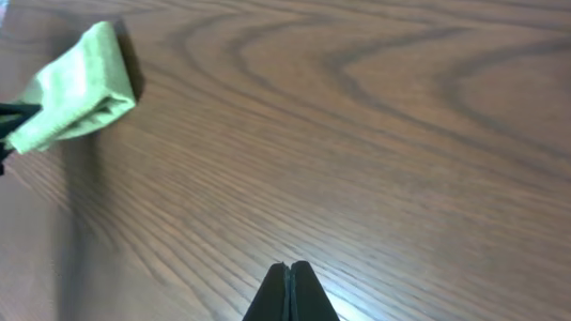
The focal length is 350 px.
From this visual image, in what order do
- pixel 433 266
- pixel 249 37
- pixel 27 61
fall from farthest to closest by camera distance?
1. pixel 27 61
2. pixel 249 37
3. pixel 433 266

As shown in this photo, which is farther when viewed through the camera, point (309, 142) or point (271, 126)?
point (271, 126)

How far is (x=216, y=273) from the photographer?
32.3 centimetres

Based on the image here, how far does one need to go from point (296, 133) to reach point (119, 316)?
0.949ft

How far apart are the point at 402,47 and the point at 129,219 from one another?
33.6 centimetres

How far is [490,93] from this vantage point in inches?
9.01

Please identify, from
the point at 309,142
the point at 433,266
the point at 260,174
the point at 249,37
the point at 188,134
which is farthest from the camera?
the point at 188,134

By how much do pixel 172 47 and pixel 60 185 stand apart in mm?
261

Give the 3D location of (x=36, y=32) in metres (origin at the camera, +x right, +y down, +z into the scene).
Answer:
(-0.423, -0.217, 0.585)

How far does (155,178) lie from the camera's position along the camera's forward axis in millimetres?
383

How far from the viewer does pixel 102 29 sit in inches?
16.89

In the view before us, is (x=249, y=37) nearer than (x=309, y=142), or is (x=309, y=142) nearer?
(x=309, y=142)

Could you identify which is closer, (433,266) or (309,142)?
(433,266)

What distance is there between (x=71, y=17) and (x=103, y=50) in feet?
0.609

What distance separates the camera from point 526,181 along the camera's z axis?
212 millimetres

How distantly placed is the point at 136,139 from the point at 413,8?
1.063ft

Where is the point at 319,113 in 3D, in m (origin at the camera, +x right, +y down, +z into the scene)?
(0.028, -0.039, 0.291)

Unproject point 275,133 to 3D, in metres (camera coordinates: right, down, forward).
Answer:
(-0.009, -0.024, 0.311)

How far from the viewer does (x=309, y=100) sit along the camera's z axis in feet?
0.977

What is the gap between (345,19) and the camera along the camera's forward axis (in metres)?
0.291

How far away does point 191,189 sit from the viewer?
13.92 inches

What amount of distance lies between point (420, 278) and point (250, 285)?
0.469 ft

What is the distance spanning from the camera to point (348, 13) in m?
0.291
